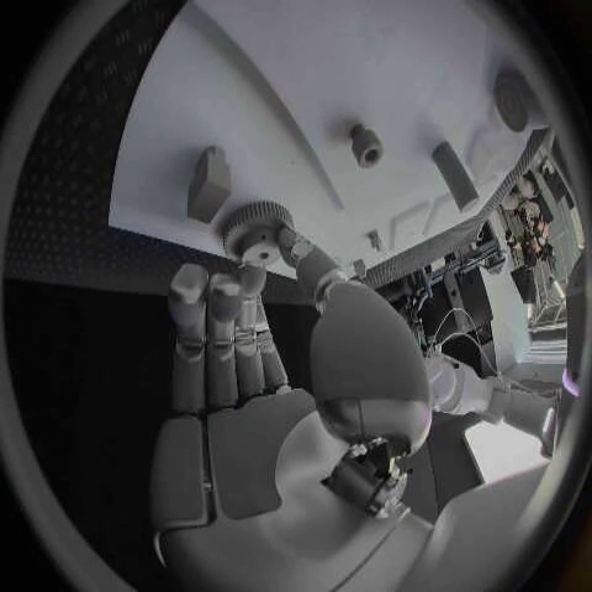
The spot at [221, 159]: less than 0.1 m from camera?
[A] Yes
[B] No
[A]
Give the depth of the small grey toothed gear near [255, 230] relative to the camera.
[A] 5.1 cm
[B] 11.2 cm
[B]
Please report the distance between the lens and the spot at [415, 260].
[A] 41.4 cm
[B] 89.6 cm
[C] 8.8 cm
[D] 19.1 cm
[A]
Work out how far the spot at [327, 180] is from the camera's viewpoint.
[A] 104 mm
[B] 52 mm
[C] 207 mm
[A]
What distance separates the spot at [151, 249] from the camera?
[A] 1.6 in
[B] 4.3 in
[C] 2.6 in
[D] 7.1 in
[B]
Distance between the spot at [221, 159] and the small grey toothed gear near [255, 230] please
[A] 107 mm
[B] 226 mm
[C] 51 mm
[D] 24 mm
[C]
